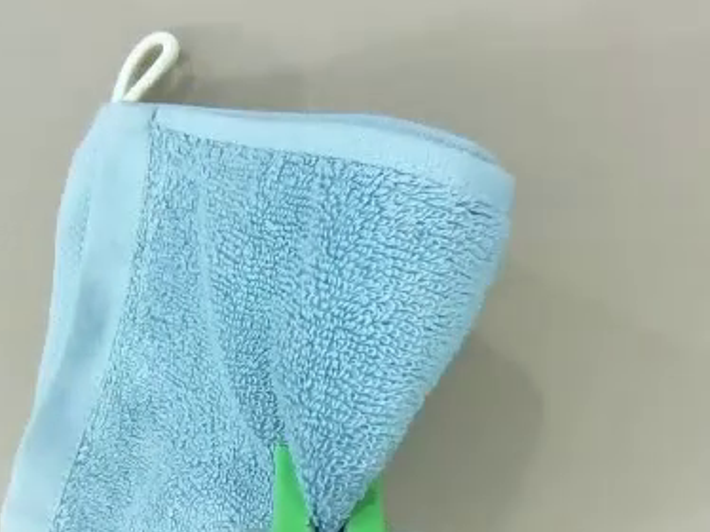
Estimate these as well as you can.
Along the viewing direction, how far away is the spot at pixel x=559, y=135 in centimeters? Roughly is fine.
23

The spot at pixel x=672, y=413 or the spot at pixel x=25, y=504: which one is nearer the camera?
spot at pixel x=25, y=504

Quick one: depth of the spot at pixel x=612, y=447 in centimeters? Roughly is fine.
24

